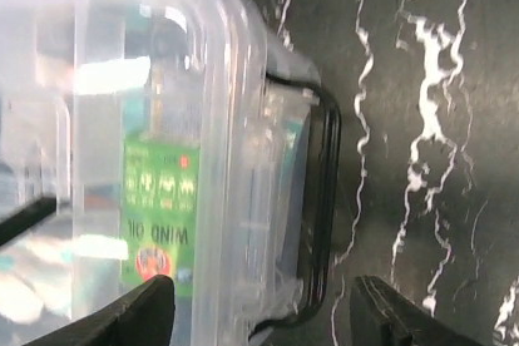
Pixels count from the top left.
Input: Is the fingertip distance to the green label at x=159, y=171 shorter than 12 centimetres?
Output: yes
